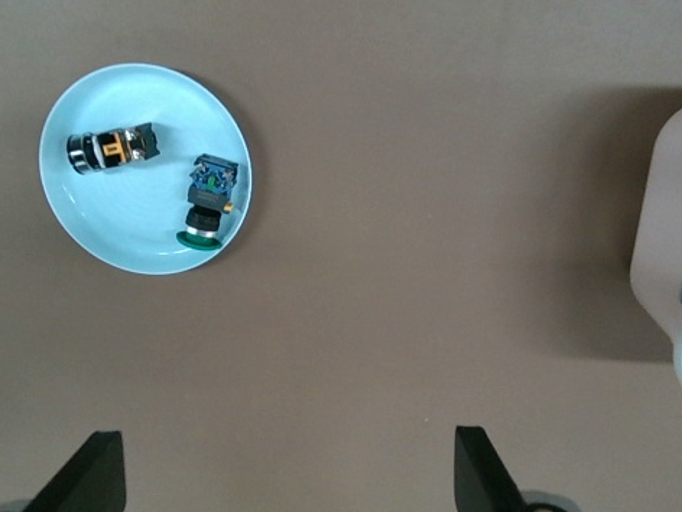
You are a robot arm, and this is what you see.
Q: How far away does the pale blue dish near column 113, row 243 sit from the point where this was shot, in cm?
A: 50.8 centimetres, roughly.
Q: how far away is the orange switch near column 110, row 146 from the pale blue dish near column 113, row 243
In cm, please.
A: That's roughly 10.0 centimetres.
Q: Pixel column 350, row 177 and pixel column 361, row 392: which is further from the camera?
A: My answer is pixel column 361, row 392.
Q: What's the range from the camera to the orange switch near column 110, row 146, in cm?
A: It's 44.8 centimetres away.
